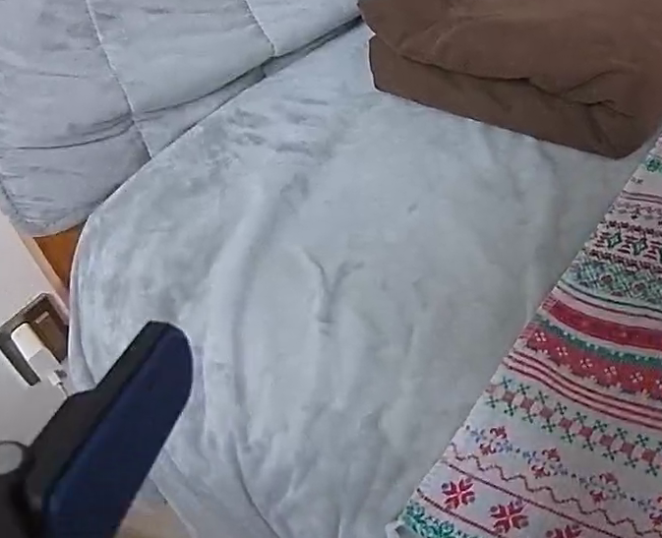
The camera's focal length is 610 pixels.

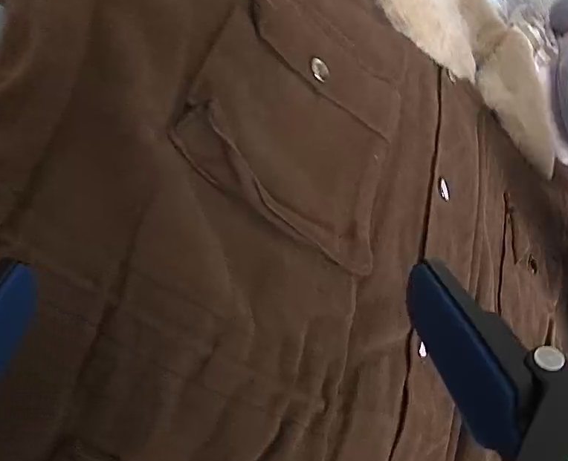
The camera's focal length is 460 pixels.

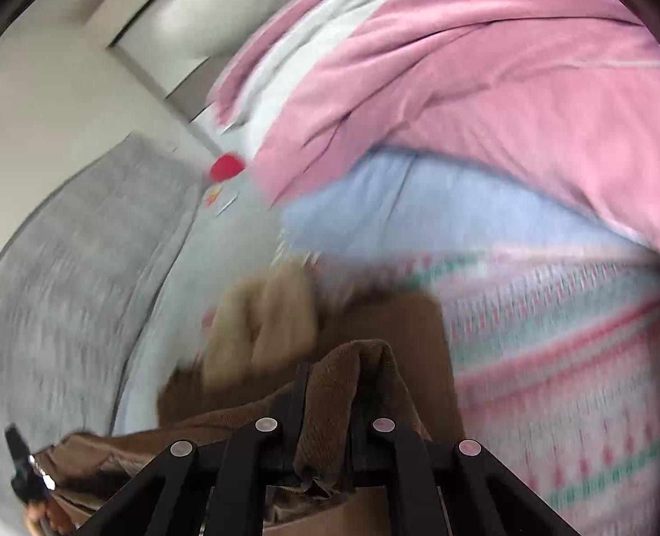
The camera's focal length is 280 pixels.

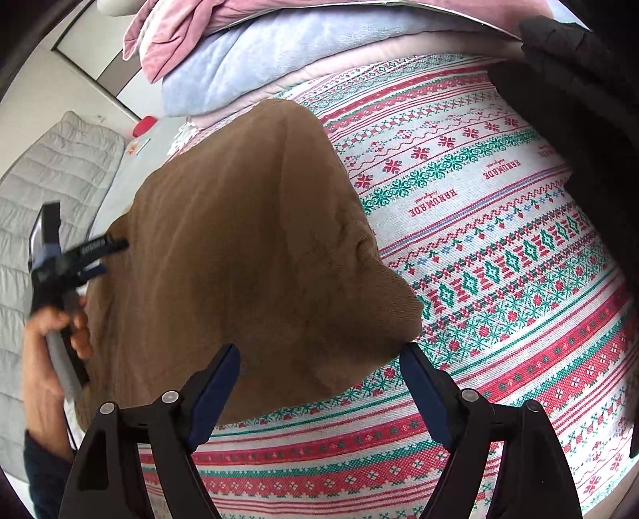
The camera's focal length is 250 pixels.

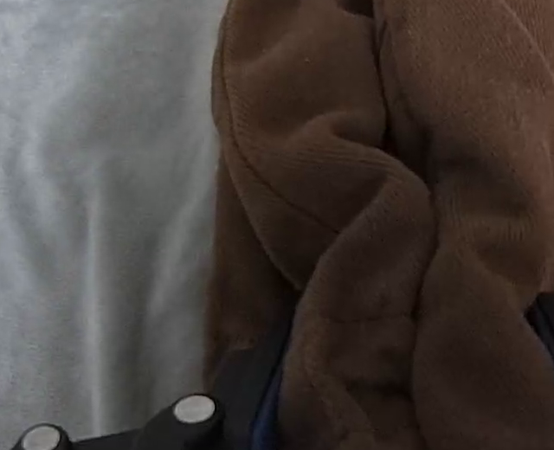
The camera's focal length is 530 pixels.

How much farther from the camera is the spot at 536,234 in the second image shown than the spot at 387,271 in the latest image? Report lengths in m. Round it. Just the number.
0.30
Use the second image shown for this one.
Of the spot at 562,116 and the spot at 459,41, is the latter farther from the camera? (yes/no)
No.
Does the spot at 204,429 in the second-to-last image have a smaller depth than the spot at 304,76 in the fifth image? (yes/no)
Yes.
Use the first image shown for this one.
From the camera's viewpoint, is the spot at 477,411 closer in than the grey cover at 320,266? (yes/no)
Yes.
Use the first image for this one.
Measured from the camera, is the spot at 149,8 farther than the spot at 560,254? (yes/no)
Yes.
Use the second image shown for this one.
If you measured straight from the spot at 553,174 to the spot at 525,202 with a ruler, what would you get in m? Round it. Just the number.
0.09
